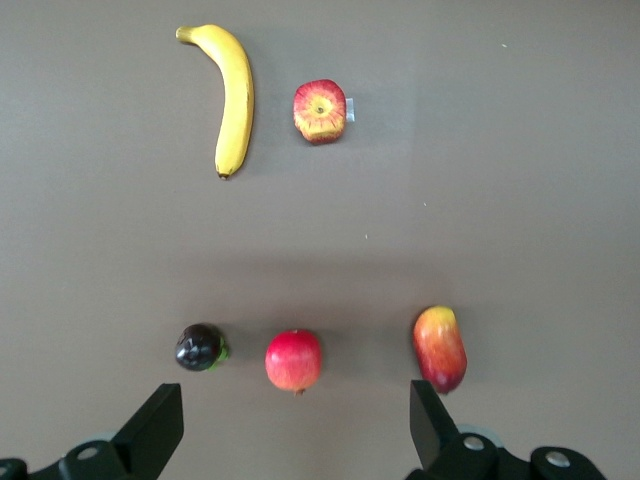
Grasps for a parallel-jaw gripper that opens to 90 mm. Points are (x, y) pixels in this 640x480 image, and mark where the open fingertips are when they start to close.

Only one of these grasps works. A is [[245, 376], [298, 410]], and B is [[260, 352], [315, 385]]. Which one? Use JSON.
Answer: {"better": "B", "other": "misses"}

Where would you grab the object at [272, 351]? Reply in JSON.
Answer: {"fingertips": [[261, 351], [326, 365]]}

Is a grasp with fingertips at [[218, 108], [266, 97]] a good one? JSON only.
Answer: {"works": true}

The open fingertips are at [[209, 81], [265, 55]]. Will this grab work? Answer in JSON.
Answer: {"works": true}

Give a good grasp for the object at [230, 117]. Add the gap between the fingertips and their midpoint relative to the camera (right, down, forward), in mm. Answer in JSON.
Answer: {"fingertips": [[221, 100], [263, 87]], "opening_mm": 57, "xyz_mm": [-103, -192, 494]}

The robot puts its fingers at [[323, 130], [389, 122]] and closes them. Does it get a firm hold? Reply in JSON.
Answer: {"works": false, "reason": "finger_hits_object"}

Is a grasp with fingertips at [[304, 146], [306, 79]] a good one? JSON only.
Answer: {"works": true}

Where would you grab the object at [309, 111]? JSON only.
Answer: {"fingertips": [[288, 116], [354, 110]]}

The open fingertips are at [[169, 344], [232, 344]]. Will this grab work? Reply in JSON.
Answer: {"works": true}

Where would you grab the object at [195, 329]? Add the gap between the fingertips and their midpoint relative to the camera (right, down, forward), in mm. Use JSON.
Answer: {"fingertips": [[177, 327], [225, 362]], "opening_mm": 82, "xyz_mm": [-168, 139, 534]}

